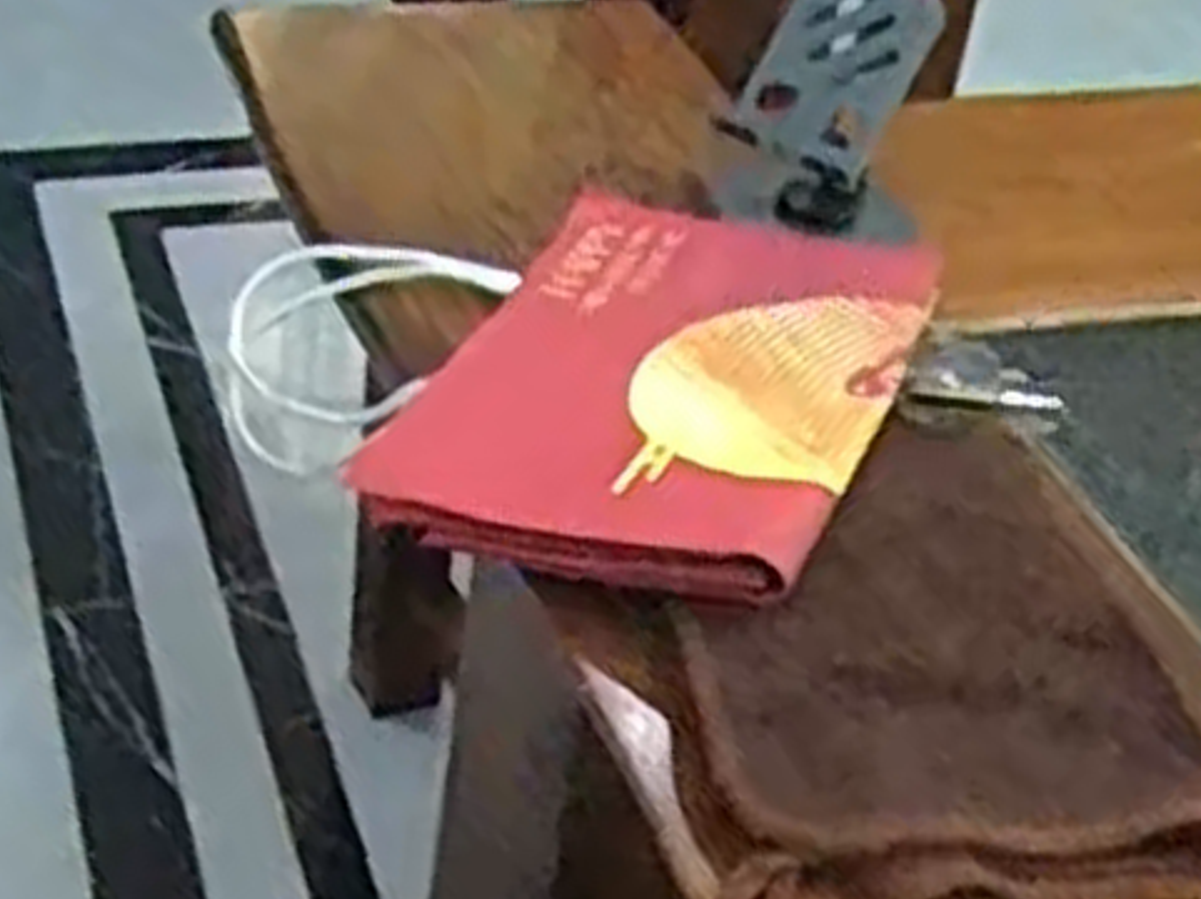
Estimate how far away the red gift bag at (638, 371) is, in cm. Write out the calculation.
Edge pixels: (343, 477), (933, 254)
Physical size ~ 21.7 cm
Apparent size = sqrt((933 - 343)**2 + (477 - 254)**2) = 631 px
Focal length ~ 2000 px
Depth = focal length * physical size / apparent size = 2000 * 21.7 / 631 = 68.8 cm
